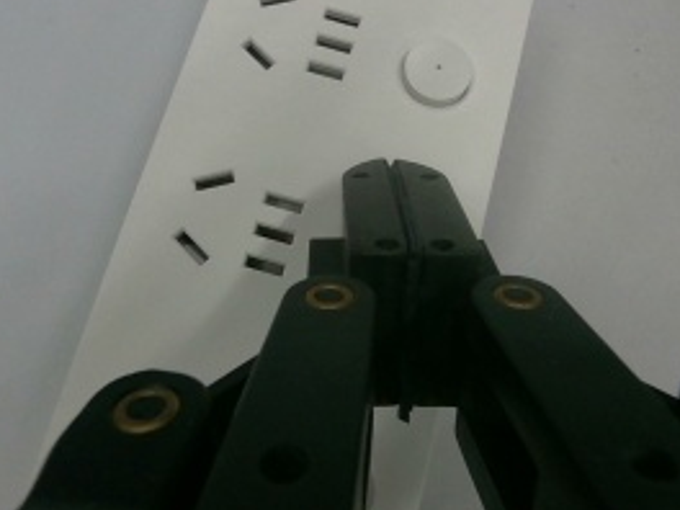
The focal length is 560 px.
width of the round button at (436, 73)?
0.015 m
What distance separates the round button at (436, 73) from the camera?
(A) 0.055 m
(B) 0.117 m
(B)
